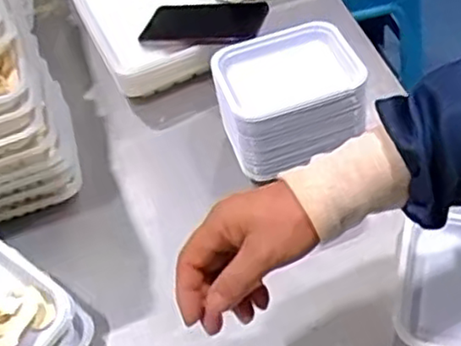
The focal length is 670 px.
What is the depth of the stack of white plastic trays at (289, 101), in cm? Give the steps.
Edges: (221, 118), (368, 74)
Actual size ≈ 17.1 cm
Size in pixels = √((368 - 221)² + (118 - 74)²) = 153 px
Distance = focal length × actual size / size in pixels = 670 × 17.1 / 153 = 74.9 cm
